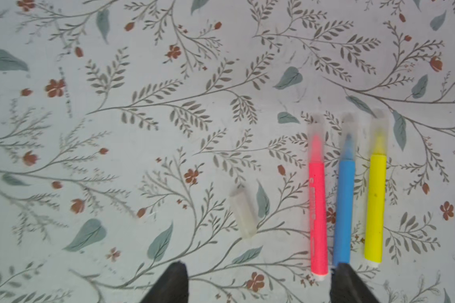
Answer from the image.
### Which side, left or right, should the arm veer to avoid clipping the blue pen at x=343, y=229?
left

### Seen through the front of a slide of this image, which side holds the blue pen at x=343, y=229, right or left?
right

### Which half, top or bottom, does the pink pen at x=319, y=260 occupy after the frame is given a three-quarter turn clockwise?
top

